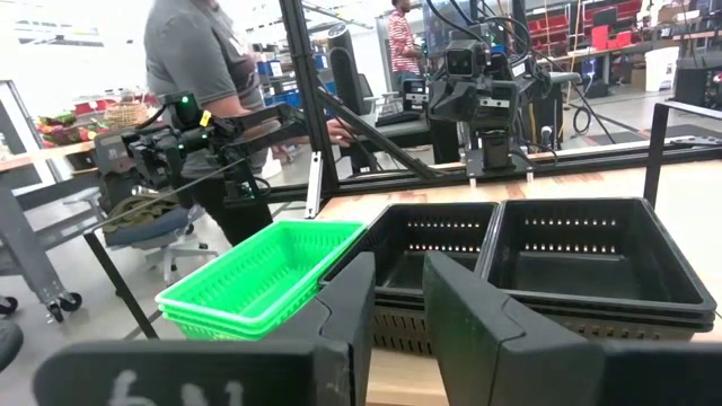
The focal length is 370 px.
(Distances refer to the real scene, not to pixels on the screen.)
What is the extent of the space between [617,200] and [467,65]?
1.069 feet

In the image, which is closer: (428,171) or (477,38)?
(477,38)

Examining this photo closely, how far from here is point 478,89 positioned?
570 millimetres

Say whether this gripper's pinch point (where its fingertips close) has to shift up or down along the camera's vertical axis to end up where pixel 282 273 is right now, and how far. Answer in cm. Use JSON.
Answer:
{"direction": "down", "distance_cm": 5.8}

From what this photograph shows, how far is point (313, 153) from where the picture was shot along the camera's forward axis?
778 millimetres

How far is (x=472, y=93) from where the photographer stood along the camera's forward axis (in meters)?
0.557

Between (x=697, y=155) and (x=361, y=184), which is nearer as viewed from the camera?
(x=697, y=155)

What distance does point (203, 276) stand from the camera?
1.091 feet

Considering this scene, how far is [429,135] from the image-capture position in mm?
1248

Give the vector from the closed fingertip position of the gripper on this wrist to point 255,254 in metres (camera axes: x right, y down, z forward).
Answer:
(-0.121, 0.033, 0.275)

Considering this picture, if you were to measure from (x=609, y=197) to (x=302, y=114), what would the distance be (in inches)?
24.01

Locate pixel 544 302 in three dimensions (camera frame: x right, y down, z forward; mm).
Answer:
(103, 55, 206)

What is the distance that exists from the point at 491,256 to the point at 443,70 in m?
0.396

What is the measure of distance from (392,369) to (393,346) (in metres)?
0.017

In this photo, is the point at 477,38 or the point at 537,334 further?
the point at 477,38

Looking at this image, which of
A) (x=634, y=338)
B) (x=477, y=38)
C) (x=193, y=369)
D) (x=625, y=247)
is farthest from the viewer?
(x=477, y=38)

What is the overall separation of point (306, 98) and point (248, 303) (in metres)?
0.483

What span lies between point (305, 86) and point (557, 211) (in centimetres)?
54.5

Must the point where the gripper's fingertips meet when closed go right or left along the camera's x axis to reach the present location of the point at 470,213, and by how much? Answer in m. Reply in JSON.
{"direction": "right", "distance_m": 0.098}

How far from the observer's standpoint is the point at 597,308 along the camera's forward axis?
0.196 m

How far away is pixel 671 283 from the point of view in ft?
0.809

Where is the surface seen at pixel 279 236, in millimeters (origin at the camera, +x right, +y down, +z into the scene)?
(-92, 35, 412)

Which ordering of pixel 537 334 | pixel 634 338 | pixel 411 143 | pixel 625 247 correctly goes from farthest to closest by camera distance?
pixel 411 143 → pixel 625 247 → pixel 634 338 → pixel 537 334

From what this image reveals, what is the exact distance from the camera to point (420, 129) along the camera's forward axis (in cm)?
126.8

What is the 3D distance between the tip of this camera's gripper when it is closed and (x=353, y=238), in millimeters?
224

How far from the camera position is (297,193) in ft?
2.907

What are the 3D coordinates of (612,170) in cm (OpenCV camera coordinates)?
(49.2, -6.8, 71.4)
